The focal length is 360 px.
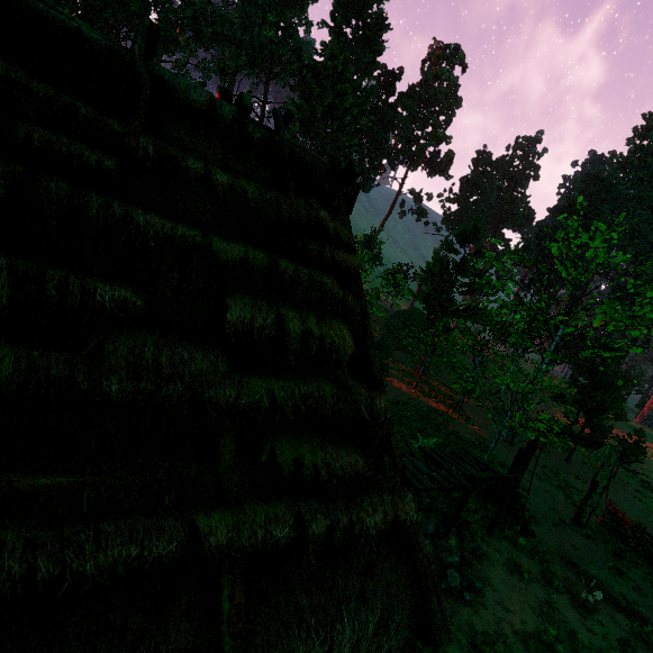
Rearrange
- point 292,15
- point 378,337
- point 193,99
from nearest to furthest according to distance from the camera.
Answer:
point 193,99
point 378,337
point 292,15

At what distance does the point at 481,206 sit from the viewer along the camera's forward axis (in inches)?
1946

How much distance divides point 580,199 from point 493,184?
32.6 meters

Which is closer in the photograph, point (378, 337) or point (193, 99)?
point (193, 99)

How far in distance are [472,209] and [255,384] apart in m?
58.3

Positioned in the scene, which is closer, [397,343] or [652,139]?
[397,343]

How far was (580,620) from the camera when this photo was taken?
29.8 ft

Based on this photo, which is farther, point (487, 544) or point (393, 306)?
point (393, 306)

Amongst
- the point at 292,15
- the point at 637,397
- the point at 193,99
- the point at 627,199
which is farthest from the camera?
the point at 637,397

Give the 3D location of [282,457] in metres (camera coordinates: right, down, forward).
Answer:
(-0.38, 1.14, 3.07)

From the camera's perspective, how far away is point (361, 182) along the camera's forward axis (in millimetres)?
45049

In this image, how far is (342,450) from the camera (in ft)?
11.5

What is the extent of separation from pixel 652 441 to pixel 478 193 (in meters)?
34.6

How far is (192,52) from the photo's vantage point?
37.6 metres

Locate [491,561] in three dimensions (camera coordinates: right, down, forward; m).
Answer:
(4.45, 6.34, 9.67)

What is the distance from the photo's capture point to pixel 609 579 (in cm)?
1165

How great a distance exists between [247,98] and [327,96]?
37.4 meters

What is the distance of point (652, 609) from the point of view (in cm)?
1080

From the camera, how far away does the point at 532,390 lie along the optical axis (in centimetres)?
1295

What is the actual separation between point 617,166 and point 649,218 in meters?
7.80

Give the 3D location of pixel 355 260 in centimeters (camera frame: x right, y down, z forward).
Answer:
(42, -94, 516)

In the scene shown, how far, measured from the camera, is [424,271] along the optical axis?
104 ft

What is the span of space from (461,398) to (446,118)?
34099 millimetres
